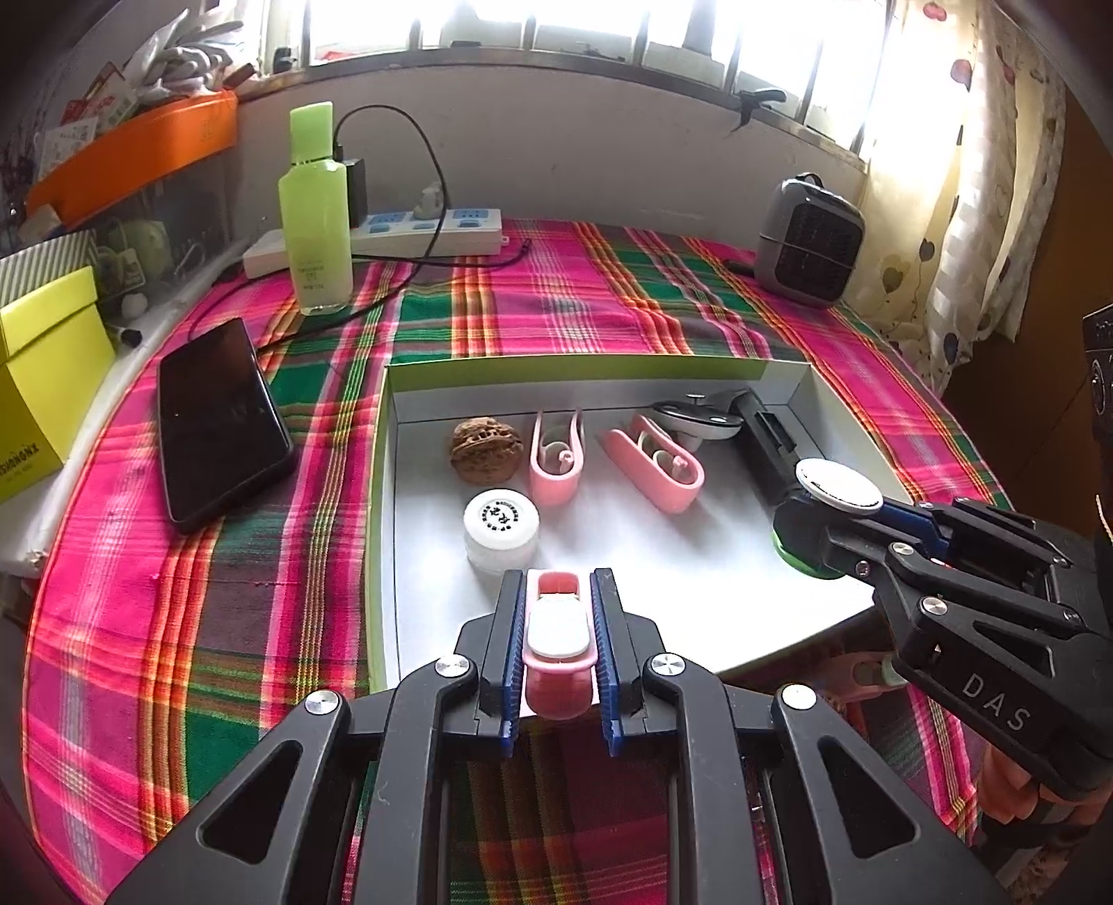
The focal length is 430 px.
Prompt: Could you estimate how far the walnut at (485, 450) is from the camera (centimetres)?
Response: 16.7 centimetres

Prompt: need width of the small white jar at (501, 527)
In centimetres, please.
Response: 2.6 centimetres

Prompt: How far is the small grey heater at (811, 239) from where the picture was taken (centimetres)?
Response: 33.3 centimetres

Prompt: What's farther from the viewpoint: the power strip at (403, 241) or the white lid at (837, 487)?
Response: the power strip

